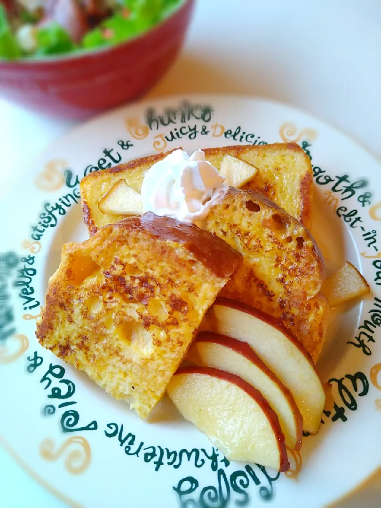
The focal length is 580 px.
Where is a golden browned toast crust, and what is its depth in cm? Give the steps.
Pixel: (268, 179)
Endpoints: (80, 187), (311, 173)
Size in pixels = sqrt((311 - 80)^2 + (187 - 173)^2) = 231 px
Physical size: about 12.6 cm
Distance = focal length * physical size / size in pixels = 580 * 12.6 / 231 = 31.6 cm
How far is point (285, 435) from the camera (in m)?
0.241
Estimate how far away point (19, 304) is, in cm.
29.3
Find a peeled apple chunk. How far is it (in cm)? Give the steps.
Pixel: (345, 285)
Endpoints: (325, 296), (362, 275)
Size in pixels = sqrt((362 - 325)^2 + (296 - 275)^2) = 43 px
Physical size: about 2.0 cm
Distance = focal length * physical size / size in pixels = 580 * 2.0 / 43 = 27.0 cm
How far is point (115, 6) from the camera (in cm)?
35.2
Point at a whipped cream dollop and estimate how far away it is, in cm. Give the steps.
Pixel: (182, 187)
Endpoints: (141, 191), (227, 185)
Size in pixels = sqrt((227 - 141)^2 + (191 - 185)^2) = 86 px
Physical size: about 4.2 cm
Distance = focal length * physical size / size in pixels = 580 * 4.2 / 86 = 28.3 cm
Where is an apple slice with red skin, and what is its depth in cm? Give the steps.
Pixel: (273, 353)
Endpoints: (220, 297), (323, 407)
Size in pixels = sqrt((323 - 220)^2 + (407 - 297)^2) = 151 px
Physical size: about 6.5 cm
Distance = focal length * physical size / size in pixels = 580 * 6.5 / 151 = 25.0 cm
